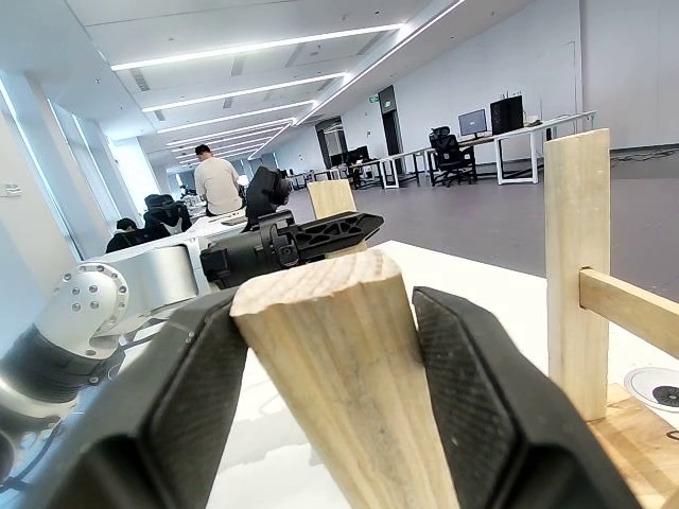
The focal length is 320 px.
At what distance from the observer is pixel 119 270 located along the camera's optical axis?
0.791 ft

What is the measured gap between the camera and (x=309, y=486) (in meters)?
0.272

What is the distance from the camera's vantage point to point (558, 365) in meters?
0.252

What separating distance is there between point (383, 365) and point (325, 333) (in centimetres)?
2.0

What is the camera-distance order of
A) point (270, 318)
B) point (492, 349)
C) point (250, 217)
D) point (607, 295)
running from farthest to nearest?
point (250, 217), point (607, 295), point (270, 318), point (492, 349)

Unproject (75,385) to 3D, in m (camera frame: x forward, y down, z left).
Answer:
(0.259, 0.091, 0.212)

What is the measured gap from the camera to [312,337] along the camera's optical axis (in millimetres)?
87

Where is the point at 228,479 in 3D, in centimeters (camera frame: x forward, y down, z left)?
(29.7, 19.0, 10.1)

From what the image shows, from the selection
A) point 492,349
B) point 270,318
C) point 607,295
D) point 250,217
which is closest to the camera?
point 492,349

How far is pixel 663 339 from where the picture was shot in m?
0.167

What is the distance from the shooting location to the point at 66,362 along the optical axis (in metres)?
0.247

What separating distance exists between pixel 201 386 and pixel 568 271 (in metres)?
0.250

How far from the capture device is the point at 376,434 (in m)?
0.102

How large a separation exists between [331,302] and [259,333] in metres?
0.021

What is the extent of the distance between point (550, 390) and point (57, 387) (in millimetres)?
332

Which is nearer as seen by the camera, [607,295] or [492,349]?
[492,349]

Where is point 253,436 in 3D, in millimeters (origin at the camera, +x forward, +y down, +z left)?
(339, 172, 89)

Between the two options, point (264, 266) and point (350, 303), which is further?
point (264, 266)

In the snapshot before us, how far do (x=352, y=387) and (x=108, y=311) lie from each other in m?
0.225

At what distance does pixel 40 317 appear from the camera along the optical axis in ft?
0.791

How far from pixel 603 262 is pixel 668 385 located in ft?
0.526

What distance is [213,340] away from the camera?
7.4 centimetres
